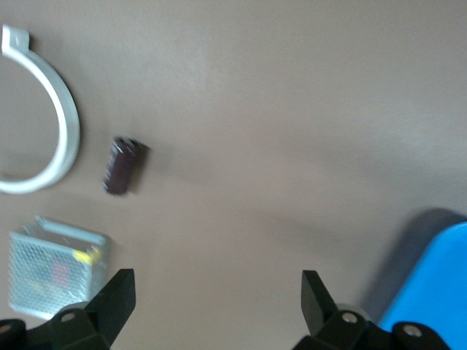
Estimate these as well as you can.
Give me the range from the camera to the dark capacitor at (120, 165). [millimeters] About 304 millimeters
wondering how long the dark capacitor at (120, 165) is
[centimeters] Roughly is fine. About 7 centimeters
